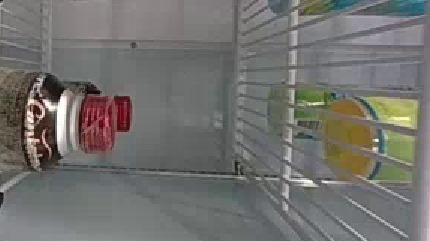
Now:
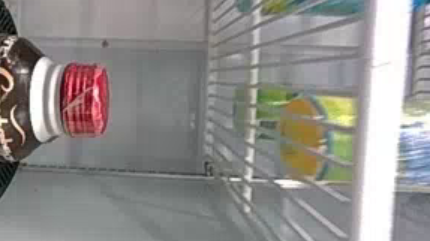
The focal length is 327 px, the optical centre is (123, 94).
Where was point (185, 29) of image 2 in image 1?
[213, 29]
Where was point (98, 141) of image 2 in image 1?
[126, 140]
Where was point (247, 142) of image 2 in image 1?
[286, 142]
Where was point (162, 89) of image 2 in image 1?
[191, 89]
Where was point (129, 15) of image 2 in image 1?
[158, 17]
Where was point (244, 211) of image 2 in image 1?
[283, 210]
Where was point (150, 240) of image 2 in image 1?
[192, 237]
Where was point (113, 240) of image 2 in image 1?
[155, 237]
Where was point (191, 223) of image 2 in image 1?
[229, 222]
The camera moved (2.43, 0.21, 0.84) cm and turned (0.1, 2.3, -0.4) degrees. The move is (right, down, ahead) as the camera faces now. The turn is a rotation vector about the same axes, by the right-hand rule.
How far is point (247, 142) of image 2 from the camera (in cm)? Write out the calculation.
Same point in image 1: (286, 142)
Lens distortion: small
Corrected for the turn = (286, 142) rotated by (-0.1, -2.3, 0.4) degrees = (270, 143)
Shift in x = 270 - 247 = 23 px
Pixels from centre = 270 - 123 = 147 px
Depth = (focal length * move right - pixels from centre * move ahead) / shift = (327 * 2.43 - 147 * 0.84) / 23 = (794.61 - 123.48) / 23 = 671.13 / 23 = 29.2 cm
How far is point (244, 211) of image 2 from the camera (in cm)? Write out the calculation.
Same point in image 1: (283, 210)
Lens distortion: small
Corrected for the turn = (283, 210) rotated by (-0.1, -2.3, 0.4) degrees = (266, 210)
Shift in x = 266 - 244 = 22 px
Pixels from centre = 266 - 123 = 143 px
Depth = (focal length * move right - pixels from centre * move ahead) / shift = (327 * 2.43 - 143 * 0.84) / 22 = (794.61 - 120.12) / 22 = 674.49 / 22 = 30.7 cm
